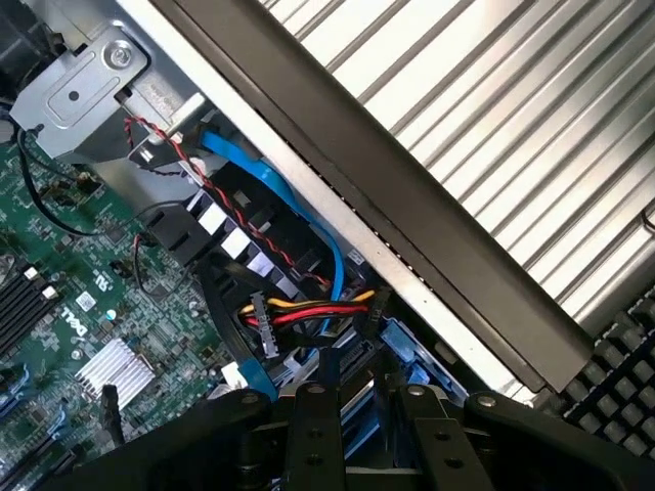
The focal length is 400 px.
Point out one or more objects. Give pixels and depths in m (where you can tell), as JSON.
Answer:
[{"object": "blue data cable", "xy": [274, 183]}, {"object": "red-yellow power cable", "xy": [307, 307]}, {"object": "case wall", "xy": [430, 276], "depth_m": 0.171}, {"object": "disk", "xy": [358, 421], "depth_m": 0.221}]

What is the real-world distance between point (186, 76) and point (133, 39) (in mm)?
105

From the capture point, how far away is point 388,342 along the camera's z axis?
0.591ft

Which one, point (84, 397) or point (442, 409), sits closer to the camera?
point (442, 409)

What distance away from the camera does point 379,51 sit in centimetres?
35.6

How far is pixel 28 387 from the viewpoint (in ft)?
1.027

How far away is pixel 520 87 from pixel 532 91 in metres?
0.012

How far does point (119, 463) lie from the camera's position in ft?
0.250

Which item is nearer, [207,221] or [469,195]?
[207,221]

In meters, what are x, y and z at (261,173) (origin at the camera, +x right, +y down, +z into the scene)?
(-0.029, -0.034, 0.180)

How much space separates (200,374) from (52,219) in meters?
0.168

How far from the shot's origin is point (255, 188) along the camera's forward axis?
24.0cm

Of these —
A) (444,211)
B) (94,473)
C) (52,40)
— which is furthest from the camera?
(52,40)

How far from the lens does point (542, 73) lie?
14.07 inches

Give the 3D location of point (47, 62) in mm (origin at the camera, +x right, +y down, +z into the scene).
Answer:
(-176, -118, 251)

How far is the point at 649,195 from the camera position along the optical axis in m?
0.349

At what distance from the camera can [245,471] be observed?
0.317 feet

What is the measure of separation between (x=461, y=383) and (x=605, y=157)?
0.940 ft
